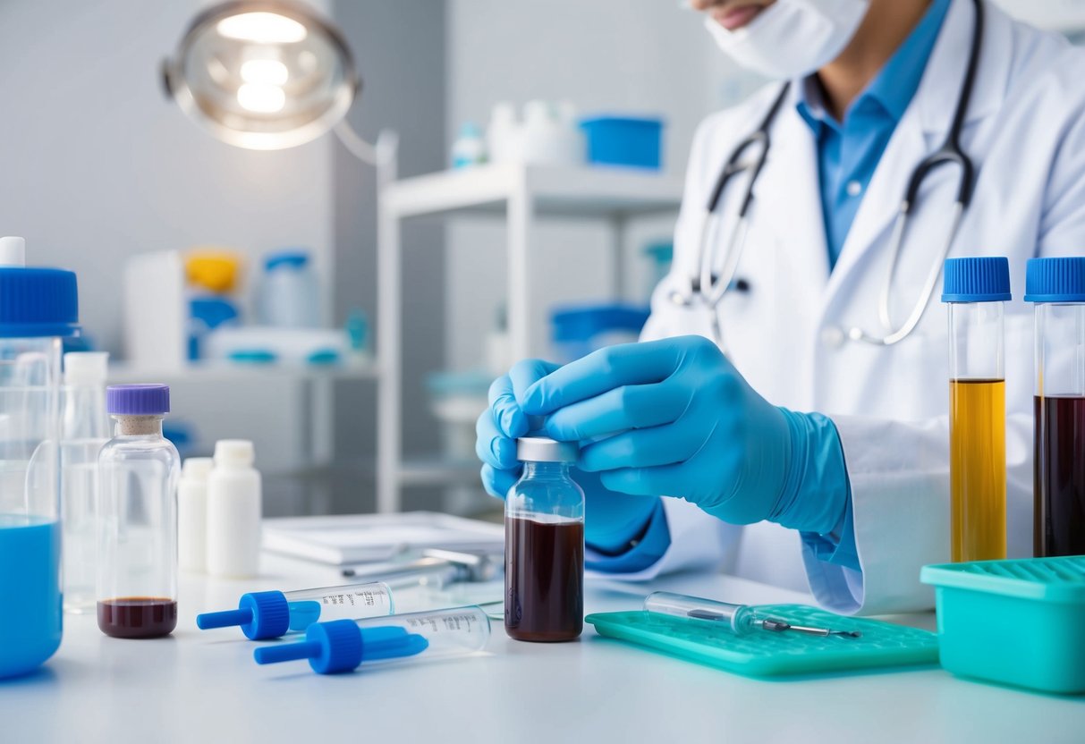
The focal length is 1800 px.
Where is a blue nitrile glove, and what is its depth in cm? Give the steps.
Pixel: (696, 434)
Edges: (543, 378), (845, 489)
Span in the image = √((845 - 543)² + (489 - 378)²) = 322 px
Real span ≈ 16.5 cm
Depth = focal length · real span / span in the image = 1800 · 16.5 / 322 = 92.2 cm
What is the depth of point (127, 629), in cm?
90.1
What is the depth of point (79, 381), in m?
1.030
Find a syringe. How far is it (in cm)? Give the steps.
Pixel: (383, 641)
Edges: (253, 656), (487, 628)
Span in the image = √((487 - 253)² + (656 - 628)²) = 236 px
Real span ≈ 11.1 cm
Depth = focal length · real span / span in the image = 1800 · 11.1 / 236 = 84.7 cm
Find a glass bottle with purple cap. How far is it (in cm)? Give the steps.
Pixel: (137, 516)
Edges: (137, 636), (139, 386)
Span in the image = √((139 - 137)² + (636 - 386)²) = 250 px
Real span ≈ 12.6 cm
Depth = focal length · real span / span in the image = 1800 · 12.6 / 250 = 90.7 cm
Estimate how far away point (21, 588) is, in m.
0.805
